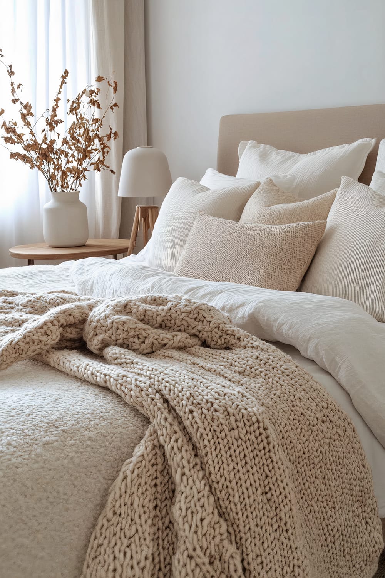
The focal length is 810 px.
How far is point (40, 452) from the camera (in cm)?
197.6
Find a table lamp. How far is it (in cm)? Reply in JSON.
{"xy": [144, 183], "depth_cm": 381.6}
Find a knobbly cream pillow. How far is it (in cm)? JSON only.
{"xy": [250, 252], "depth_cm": 272.7}
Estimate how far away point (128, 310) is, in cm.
226.5
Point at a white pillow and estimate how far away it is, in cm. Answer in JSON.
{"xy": [306, 165], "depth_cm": 318.4}
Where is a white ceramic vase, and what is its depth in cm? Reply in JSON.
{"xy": [65, 220], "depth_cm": 377.8}
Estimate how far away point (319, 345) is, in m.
2.28
